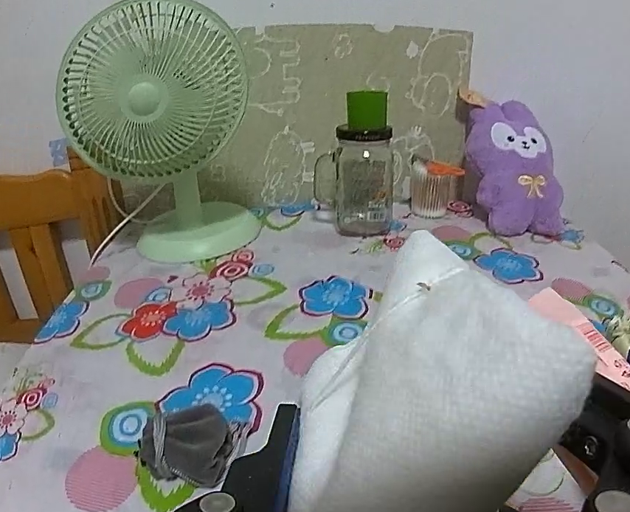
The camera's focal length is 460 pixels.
Depth to the point at (101, 80), please. A rough figure will do.
Answer:
About 16 inches
Depth to the point at (542, 66), please. A rough figure will do.
Answer:
About 25 inches
Depth to the point at (287, 301), please. A rough figure will do.
Answer:
About 18 inches
Depth to the point at (21, 335), please. A rough figure will do.
Answer:
About 30 inches
Depth to the point at (116, 40), please. A rough figure will do.
Answer:
About 16 inches
Depth to the point at (544, 492), please. A rough figure will do.
Answer:
About 9 inches
